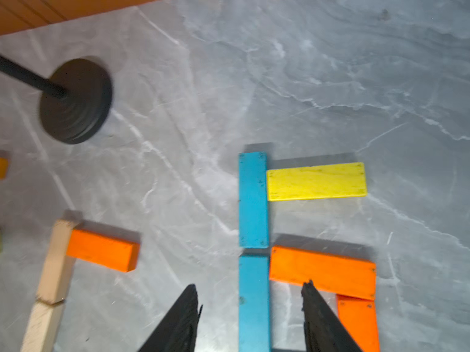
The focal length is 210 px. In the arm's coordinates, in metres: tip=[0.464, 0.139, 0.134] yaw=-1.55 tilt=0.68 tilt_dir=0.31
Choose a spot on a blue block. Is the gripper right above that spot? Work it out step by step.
Blue block: pixel (254, 265)
Going straight down, the gripper lands at: (276, 257)
Gap right in the image ≈ -0.021 m
Gap up in the image ≈ -0.007 m
Image right, in the arm's axes = (cos(yaw), sin(yaw)) = (cos(-1.55), sin(-1.55)) = (0.021, -1.000)
Image up, in the arm's axes = (-sin(yaw), cos(yaw)) = (1.000, 0.021)
Move = gap right · image right + gap up · image up = -0.021 · (0.021, -1.000) + (-0.007) · (1.000, 0.021) = (-0.007, 0.021) m
Target = tip + move = (0.464, 0.139) + (-0.007, 0.021) = (0.457, 0.160) m
Length of the move = √((-0.007)² + 0.021²) = 0.022 m
Lined up (within 0.02 m)? 0.022 ≥ 0.02, so no
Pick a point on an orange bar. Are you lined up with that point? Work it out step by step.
Orange bar: pixel (358, 317)
Going straight down, the gripper lands at: (276, 257)
Gap right in the image ≈ 0.068 m
Gap up in the image ≈ -0.042 m
Image right, in the arm's axes = (cos(yaw), sin(yaw)) = (cos(-1.55), sin(-1.55)) = (0.021, -1.000)
Image up, in the arm's axes = (-sin(yaw), cos(yaw)) = (1.000, 0.021)
Move = gap right · image right + gap up · image up = 0.068 · (0.021, -1.000) + (-0.042) · (1.000, 0.021) = (-0.041, -0.069) m
Target = tip + move = (0.464, 0.139) + (-0.041, -0.069) = (0.423, 0.070) m
Length of the move = √((-0.041)² + (-0.069)²) = 0.080 m
Lined up (within 0.02 m)? 0.080 ≥ 0.02, so no
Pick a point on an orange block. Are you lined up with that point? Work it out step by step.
Orange block: pixel (343, 275)
Going straight down, the gripper lands at: (276, 257)
Gap right in the image ≈ 0.059 m
Gap up in the image ≈ -0.011 m
Image right, in the arm's axes = (cos(yaw), sin(yaw)) = (cos(-1.55), sin(-1.55)) = (0.021, -1.000)
Image up, in the arm's axes = (-sin(yaw), cos(yaw)) = (1.000, 0.021)
Move = gap right · image right + gap up · image up = 0.059 · (0.021, -1.000) + (-0.011) · (1.000, 0.021) = (-0.010, -0.059) m
Target = tip + move = (0.464, 0.139) + (-0.010, -0.059) = (0.454, 0.080) m
Length of the move = √((-0.010)² + (-0.059)²) = 0.060 m
Lined up (within 0.02 m)? 0.060 ≥ 0.02, so no
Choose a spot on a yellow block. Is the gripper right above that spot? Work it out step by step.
Yellow block: pixel (335, 181)
Going straight down, the gripper lands at: (276, 257)
Gap right in the image ≈ 0.056 m
Gap up in the image ≈ 0.067 m
Image right, in the arm's axes = (cos(yaw), sin(yaw)) = (cos(-1.55), sin(-1.55)) = (0.021, -1.000)
Image up, in the arm's axes = (-sin(yaw), cos(yaw)) = (1.000, 0.021)
Move = gap right · image right + gap up · image up = 0.056 · (0.021, -1.000) + 0.067 · (1.000, 0.021) = (0.068, -0.055) m
Target = tip + move = (0.464, 0.139) + (0.068, -0.055) = (0.532, 0.084) m
Length of the move = √(0.068² + (-0.055)²) = 0.087 m
Lined up (within 0.02 m)? 0.087 ≥ 0.02, so no
